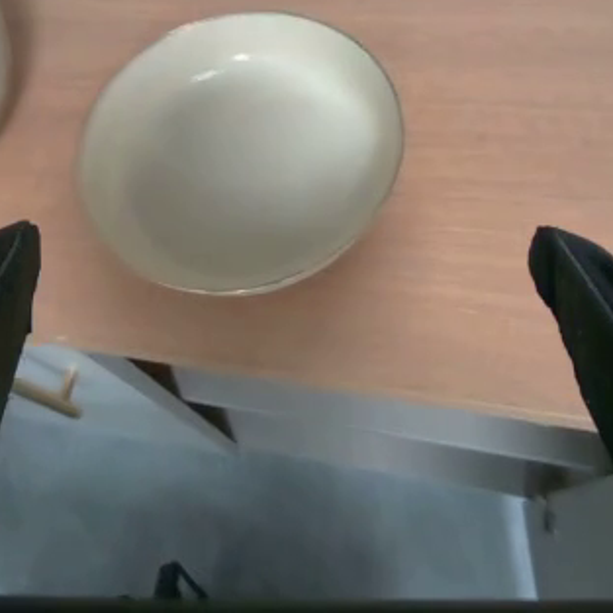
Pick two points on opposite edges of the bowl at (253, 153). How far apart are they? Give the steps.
Actual size ≈ 14.2 cm
Endpoints: (79, 153), (402, 153)
Apparent size = 402 - 79 = 323 px
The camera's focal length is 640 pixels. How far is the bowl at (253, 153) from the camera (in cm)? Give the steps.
Distance from the camera = focal length × actual size / apparent size = 640 × 14.2 / 323 = 28.1 cm
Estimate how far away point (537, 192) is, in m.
0.262
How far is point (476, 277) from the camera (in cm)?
25.2
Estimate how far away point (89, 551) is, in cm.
99.3
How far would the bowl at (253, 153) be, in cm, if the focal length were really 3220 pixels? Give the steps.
Distance from the camera = focal length × actual size / apparent size = 3220 × 14.2 / 323 = 141.6 cm
